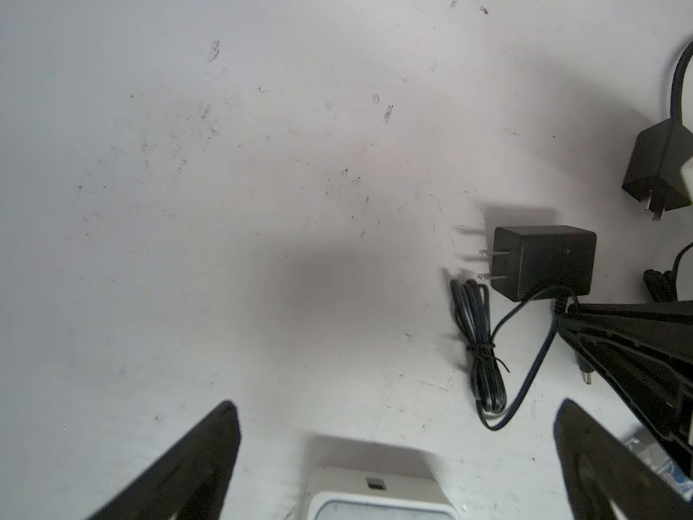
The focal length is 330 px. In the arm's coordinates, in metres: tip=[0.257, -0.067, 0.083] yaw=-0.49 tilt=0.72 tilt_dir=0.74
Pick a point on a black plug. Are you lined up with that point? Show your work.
Black plug: at (539, 255)
Going straight down, the gripper lands at: (350, 368)
Error right in the picture ≈ 0.096 m
Error up in the picture ≈ 0.052 m
Picture right, in the arm's axes = (cos(yaw), sin(yaw)) = (cos(-0.49), sin(-0.49)) = (0.882, -0.471)
Picture up, in the arm's axes = (-sin(yaw), cos(yaw)) = (0.471, 0.882)
Move = error right · picture right + error up · picture up = 0.096 · (0.882, -0.471) + 0.052 · (0.471, 0.882) = (0.109, 0.001) m
New position = tip + move = (0.257, -0.067) + (0.109, 0.001) = (0.366, -0.066) m
Length of the move = √(0.109² + 0.001²) = 0.109 m
Lined up (within 0.02 m)? 0.109 ≥ 0.02, so no
